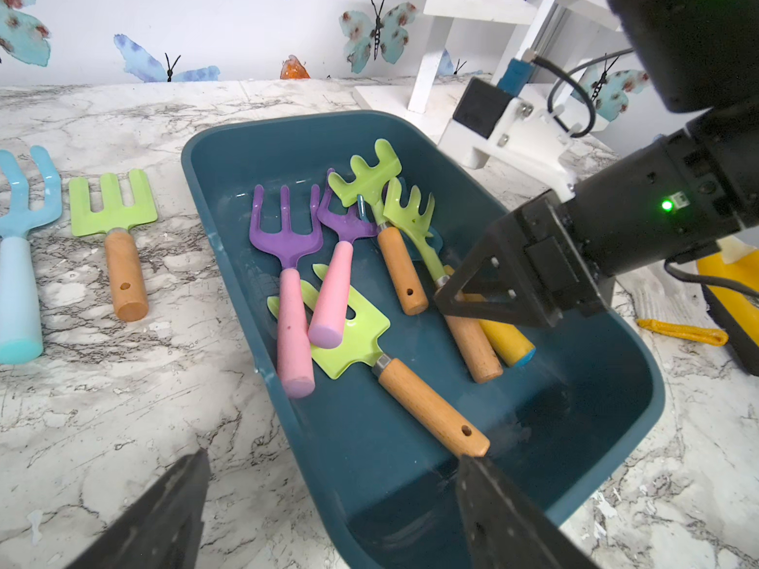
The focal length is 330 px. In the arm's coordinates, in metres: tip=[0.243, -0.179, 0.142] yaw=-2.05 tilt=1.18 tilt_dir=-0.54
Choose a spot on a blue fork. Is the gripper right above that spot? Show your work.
Blue fork: at (16, 346)
Where the gripper would land: (298, 525)
Error right in the picture: about -0.188 m
Error up in the picture: about 0.084 m
Picture right, in the arm's axes = (cos(yaw), sin(yaw)) = (cos(-2.05), sin(-2.05)) = (-0.461, -0.887)
Picture up, in the arm's axes = (-sin(yaw), cos(yaw)) = (0.887, -0.461)
Move = error right * picture right + error up * picture up = -0.188 * (-0.461, -0.887) + 0.084 * (0.887, -0.461) = (0.161, 0.128) m
Goal = tip + move = (0.243, -0.179) + (0.161, 0.128) = (0.404, -0.051) m
Length of the move = sqrt(0.161^2 + 0.128^2) = 0.206 m
Lined up (within 0.02 m)? 0.206 >= 0.02, so no
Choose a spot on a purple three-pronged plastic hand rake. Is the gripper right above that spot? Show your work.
Purple three-pronged plastic hand rake: at (289, 245)
Where the gripper would land: (298, 525)
Error right in the picture: about -0.023 m
Error up in the picture: about 0.201 m
Picture right, in the arm's axes = (cos(yaw), sin(yaw)) = (cos(-2.05), sin(-2.05)) = (-0.461, -0.887)
Picture up, in the arm's axes = (-sin(yaw), cos(yaw)) = (0.887, -0.461)
Move = error right * picture right + error up * picture up = -0.023 * (-0.461, -0.887) + 0.201 * (0.887, -0.461) = (0.189, -0.072) m
Goal = tip + move = (0.243, -0.179) + (0.189, -0.072) = (0.432, -0.251) m
Length of the move = sqrt(0.189^2 + (-0.072)^2) = 0.202 m
Lined up (within 0.02 m)? 0.202 >= 0.02, so no
